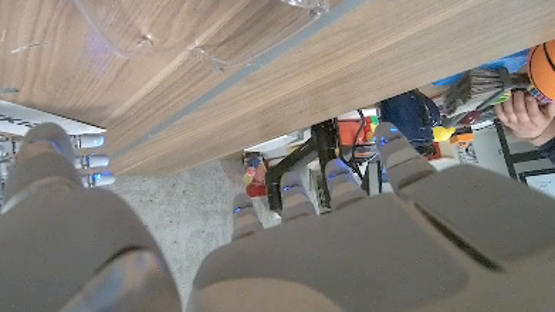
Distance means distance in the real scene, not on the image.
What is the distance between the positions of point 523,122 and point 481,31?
22.39 inches

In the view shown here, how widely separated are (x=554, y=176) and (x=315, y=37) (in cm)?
176.7

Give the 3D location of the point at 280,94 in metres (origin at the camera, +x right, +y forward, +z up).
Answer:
(0.001, 0.429, 0.078)

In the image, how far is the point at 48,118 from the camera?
38.0 cm

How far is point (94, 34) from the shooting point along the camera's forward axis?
0.767ft

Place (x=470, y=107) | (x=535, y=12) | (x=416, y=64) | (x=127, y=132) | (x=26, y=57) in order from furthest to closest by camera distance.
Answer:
(x=470, y=107) → (x=127, y=132) → (x=416, y=64) → (x=535, y=12) → (x=26, y=57)

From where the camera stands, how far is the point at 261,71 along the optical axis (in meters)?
0.35

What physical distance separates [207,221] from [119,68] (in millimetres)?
846

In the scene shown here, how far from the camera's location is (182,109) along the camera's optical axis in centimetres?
42.5

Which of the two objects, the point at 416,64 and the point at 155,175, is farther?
the point at 155,175

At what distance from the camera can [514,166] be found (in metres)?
1.73

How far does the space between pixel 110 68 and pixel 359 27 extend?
0.24 metres

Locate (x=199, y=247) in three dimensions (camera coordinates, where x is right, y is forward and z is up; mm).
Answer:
(-263, 1029, -277)

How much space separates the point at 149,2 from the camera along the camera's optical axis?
21.0cm

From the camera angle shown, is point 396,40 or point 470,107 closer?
point 396,40

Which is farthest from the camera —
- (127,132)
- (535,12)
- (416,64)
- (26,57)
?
(127,132)

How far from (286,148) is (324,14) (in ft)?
1.97

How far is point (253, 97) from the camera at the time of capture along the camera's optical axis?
42.4 cm

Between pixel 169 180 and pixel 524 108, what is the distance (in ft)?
3.05

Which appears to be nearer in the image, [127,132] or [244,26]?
[244,26]

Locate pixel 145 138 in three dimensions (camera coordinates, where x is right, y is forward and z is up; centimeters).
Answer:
(-24.0, 53.7, 3.0)

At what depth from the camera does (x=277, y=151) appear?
886mm

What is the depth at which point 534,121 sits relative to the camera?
78.6 cm
